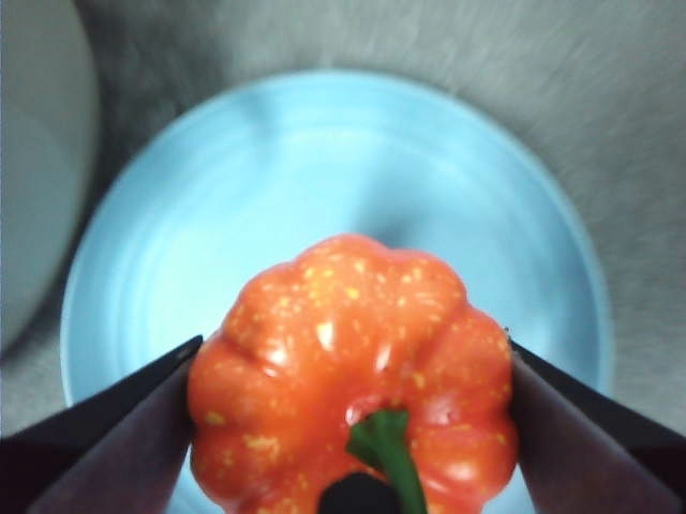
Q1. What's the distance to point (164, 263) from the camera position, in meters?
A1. 0.205 m

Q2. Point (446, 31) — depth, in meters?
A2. 0.209 m

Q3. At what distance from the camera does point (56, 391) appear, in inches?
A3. 8.5 in

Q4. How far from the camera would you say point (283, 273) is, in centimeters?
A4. 10.6 cm

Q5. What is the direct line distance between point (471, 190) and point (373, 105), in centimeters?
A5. 5.1 cm

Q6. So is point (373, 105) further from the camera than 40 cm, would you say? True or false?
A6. false

